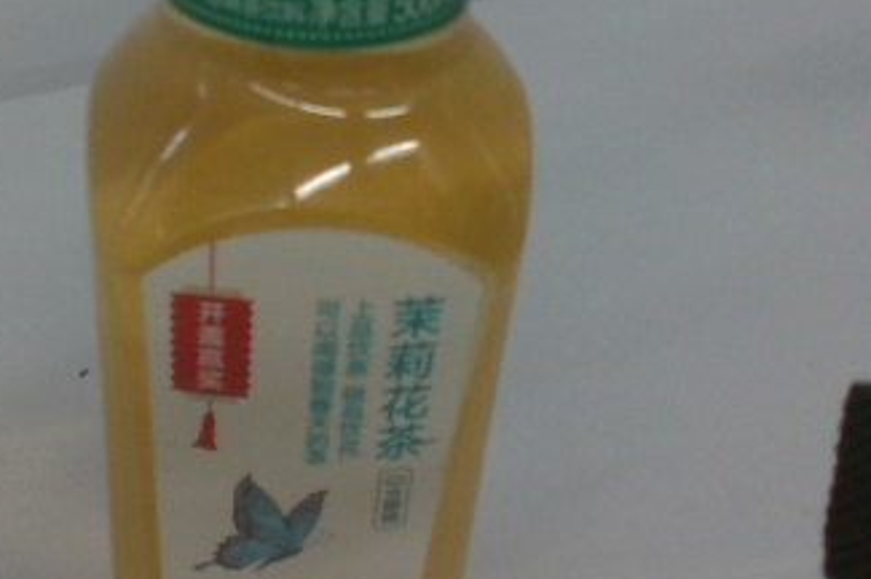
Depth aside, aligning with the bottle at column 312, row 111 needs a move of 0 inches left and 1 inch up.
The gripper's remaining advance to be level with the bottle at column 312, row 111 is 2 inches.
